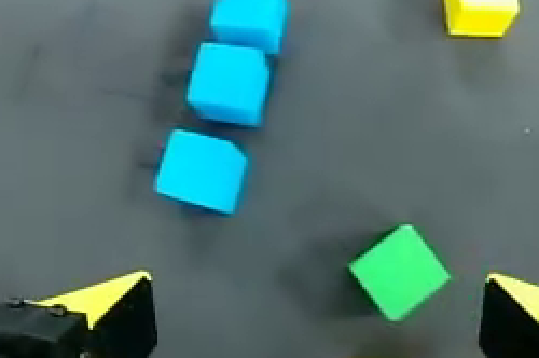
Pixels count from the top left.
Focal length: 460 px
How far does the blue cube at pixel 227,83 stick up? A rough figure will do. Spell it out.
One inch
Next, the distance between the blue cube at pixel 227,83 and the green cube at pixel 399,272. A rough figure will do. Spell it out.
Four inches
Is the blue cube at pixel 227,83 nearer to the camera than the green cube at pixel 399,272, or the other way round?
The green cube
